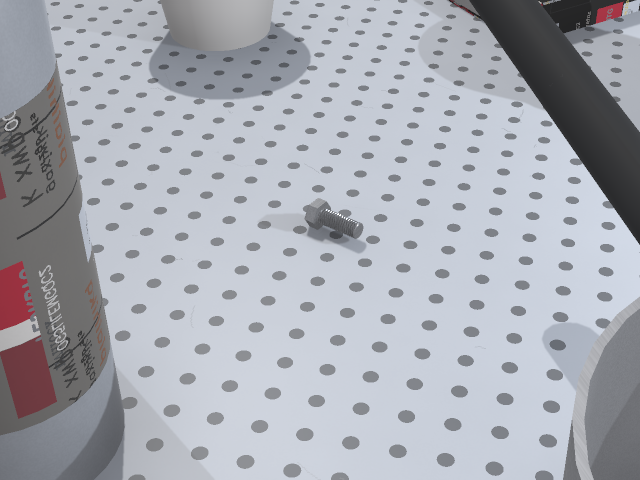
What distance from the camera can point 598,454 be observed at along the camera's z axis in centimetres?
31.6

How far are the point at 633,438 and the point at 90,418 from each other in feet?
0.596

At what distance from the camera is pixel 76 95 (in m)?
0.591

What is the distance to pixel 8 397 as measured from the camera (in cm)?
32.2

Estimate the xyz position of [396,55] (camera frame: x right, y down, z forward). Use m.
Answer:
(0.047, -0.112, 0.623)

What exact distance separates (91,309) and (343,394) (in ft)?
0.360

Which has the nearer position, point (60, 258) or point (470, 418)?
point (60, 258)

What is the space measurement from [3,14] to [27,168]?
0.148 ft

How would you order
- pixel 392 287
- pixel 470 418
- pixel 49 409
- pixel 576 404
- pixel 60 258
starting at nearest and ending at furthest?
pixel 576 404
pixel 60 258
pixel 49 409
pixel 470 418
pixel 392 287

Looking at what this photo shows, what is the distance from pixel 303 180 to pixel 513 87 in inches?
5.95

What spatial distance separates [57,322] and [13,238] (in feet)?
0.125

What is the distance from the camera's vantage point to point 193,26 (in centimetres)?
62.1

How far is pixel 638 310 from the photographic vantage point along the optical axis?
0.953ft

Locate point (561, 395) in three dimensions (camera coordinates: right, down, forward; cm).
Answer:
(9.3, 6.0, 39.5)

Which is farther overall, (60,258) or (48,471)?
(48,471)

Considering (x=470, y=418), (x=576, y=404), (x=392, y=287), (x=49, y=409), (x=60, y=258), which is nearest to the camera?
(x=576, y=404)

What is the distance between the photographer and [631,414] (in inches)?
12.71

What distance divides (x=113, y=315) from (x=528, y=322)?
0.576 feet

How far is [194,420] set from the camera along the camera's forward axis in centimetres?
38.8

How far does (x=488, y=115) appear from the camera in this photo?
564 mm

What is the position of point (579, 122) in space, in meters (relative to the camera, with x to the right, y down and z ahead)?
(0.090, -0.041, 0.356)

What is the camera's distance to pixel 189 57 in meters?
0.626

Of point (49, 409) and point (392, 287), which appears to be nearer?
point (49, 409)
